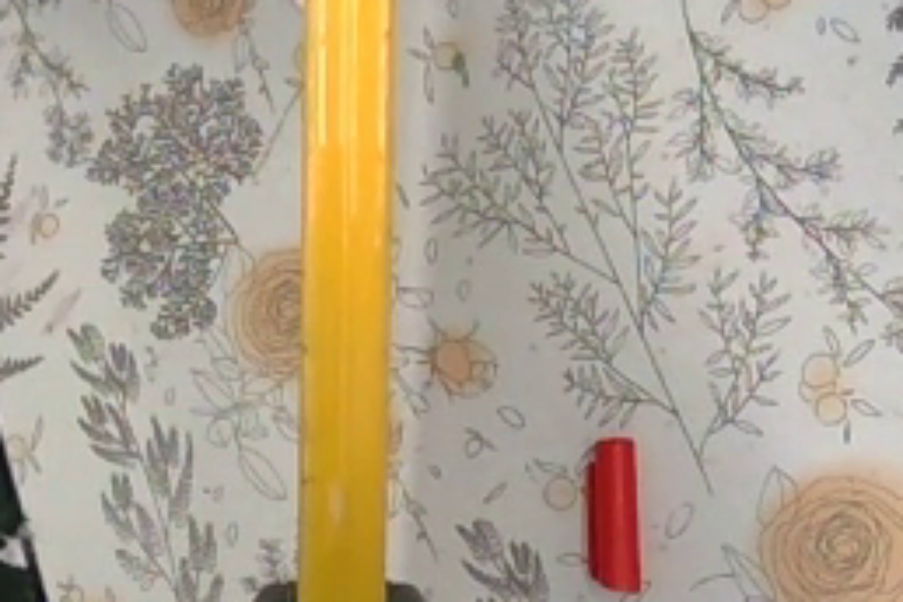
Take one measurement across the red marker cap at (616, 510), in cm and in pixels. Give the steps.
Actual size ≈ 4.1 cm
Edge pixels: (616, 439), (616, 589)
Apparent size = 589 - 439 = 150 px
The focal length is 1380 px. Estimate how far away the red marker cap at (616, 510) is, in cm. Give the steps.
Depth = focal length × actual size / apparent size = 1380 × 4.1 / 150 = 37.7 cm
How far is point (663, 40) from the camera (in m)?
0.382
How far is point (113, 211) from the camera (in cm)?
43.7
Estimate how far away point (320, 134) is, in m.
0.095
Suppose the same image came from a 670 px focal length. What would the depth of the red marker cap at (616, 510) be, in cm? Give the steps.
Depth = focal length × actual size / apparent size = 670 × 4.1 / 150 = 18.3 cm
